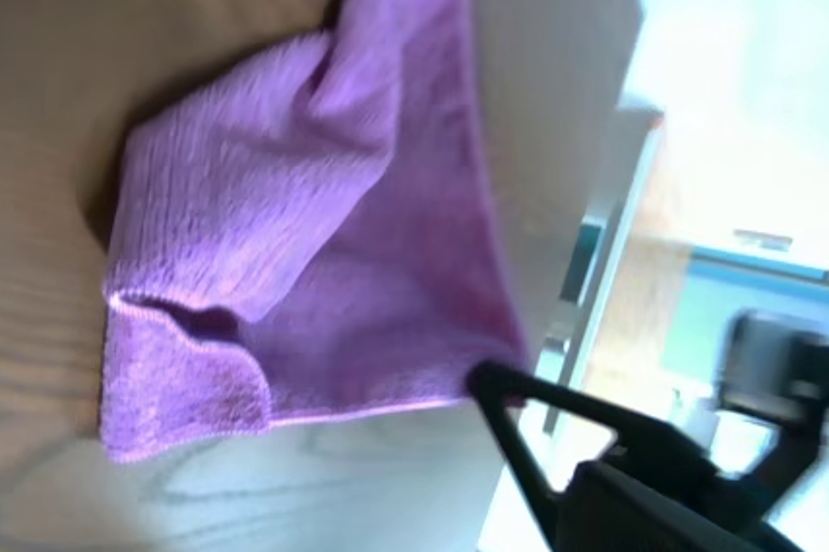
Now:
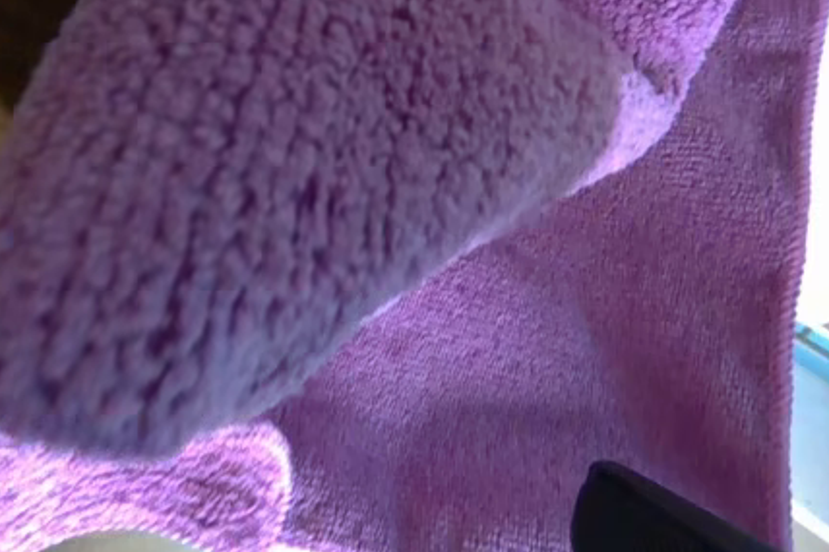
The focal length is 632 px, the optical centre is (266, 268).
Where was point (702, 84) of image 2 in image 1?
[415, 138]
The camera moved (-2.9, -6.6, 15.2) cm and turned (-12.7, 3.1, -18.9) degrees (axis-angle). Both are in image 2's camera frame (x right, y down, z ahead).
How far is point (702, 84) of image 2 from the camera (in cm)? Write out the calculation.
Match in image 1: (415, 138)
Lens distortion: small
Corrected for the turn = (415, 138) rotated by (12.7, -3.1, 18.9) degrees = (447, 42)
Disparity in x = 447 - 702 = -255 px
Pixels from centre = 447 - 266 = 181 px
Depth = (focal length × move right - pixels from centre × move ahead) / disparity = (632 × (-2.9) - 181 × 15.2) / (-255) = (-1832.8 - 2751.2) / (-255) = -4584 / (-255) = 18.0 cm
